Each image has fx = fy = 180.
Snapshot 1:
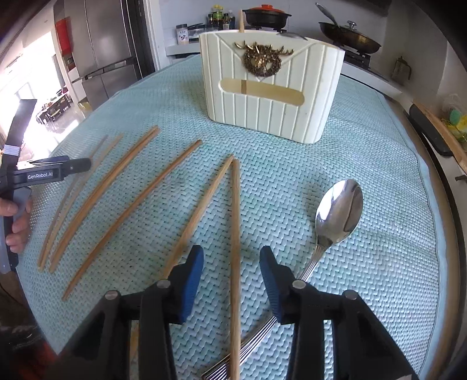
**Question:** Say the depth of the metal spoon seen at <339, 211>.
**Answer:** roughly 0.128m

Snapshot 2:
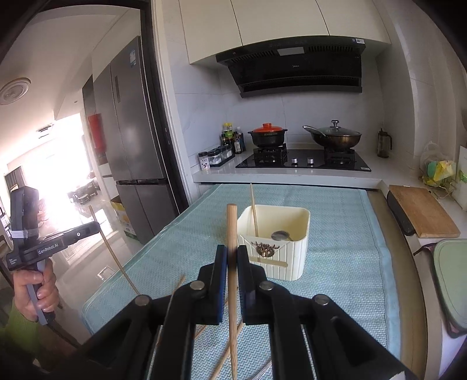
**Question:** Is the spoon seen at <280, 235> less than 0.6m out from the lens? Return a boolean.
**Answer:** true

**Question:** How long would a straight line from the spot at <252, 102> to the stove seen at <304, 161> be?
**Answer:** roughly 0.665m

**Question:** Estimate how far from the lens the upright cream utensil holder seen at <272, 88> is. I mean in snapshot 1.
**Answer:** roughly 0.157m

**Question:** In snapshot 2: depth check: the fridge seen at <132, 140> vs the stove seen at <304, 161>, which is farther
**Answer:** the fridge

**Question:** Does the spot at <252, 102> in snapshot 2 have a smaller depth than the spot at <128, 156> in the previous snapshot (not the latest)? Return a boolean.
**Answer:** false

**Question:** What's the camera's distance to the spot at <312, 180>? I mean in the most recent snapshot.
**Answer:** roughly 0.757m

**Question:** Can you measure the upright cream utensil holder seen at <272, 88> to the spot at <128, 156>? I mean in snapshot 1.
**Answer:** roughly 0.187m

